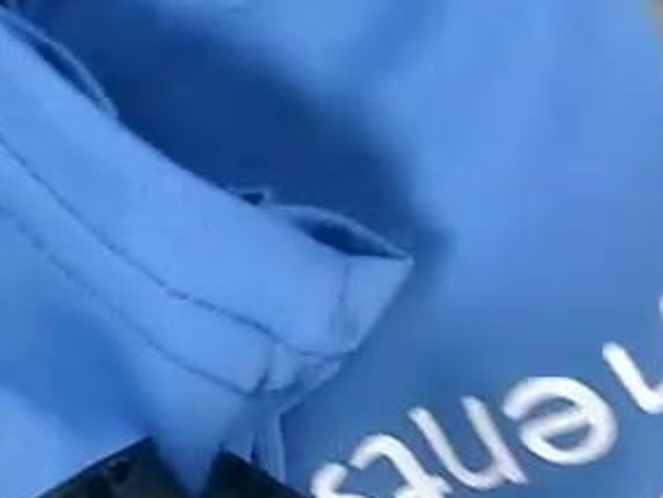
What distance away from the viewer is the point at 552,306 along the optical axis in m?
0.155

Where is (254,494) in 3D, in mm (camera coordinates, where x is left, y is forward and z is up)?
(9, 120, -28)

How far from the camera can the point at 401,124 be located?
0.485ft

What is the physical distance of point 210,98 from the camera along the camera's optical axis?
148mm

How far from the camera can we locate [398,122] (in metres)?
0.148

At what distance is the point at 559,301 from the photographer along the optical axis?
155 millimetres

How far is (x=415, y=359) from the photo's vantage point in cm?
15.4

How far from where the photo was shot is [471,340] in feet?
0.507

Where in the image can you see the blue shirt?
(417,91)

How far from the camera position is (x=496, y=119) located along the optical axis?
0.486 ft
